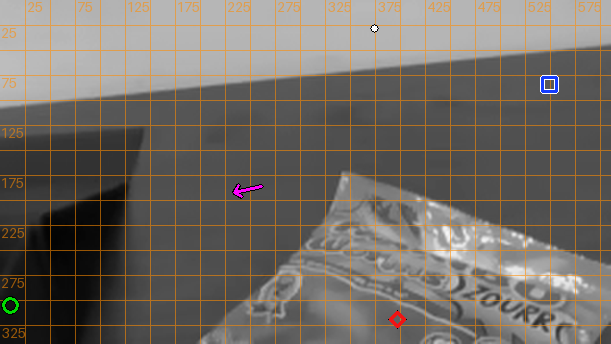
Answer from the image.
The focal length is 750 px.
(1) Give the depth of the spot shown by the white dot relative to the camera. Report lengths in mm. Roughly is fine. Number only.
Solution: 609
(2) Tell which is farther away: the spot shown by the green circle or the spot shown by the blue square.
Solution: spot shown by the blue square
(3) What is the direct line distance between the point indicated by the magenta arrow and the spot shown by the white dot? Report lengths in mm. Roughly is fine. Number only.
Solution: 213
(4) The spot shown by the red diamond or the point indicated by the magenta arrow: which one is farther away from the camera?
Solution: point indicated by the magenta arrow
